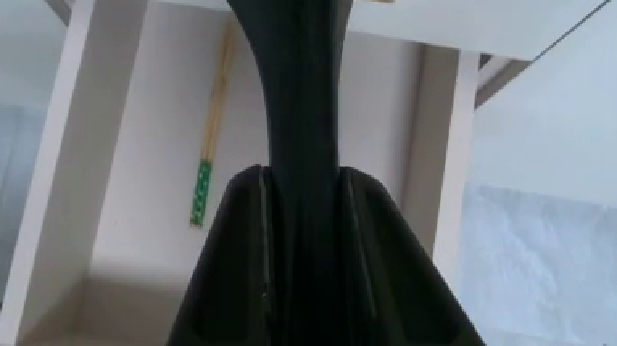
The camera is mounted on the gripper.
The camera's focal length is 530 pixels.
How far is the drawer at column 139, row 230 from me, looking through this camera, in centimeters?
53.4 cm
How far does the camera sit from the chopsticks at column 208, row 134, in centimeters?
53.9 cm
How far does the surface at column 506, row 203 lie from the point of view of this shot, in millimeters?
879 mm
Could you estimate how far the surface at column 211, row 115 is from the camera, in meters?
0.541 m
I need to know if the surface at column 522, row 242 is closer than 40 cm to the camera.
nope
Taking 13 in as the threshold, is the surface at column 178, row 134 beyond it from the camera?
yep
